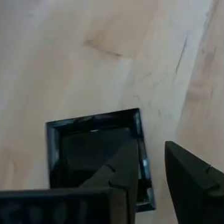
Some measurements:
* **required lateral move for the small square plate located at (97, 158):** left
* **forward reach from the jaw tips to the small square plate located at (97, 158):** 2.3 cm
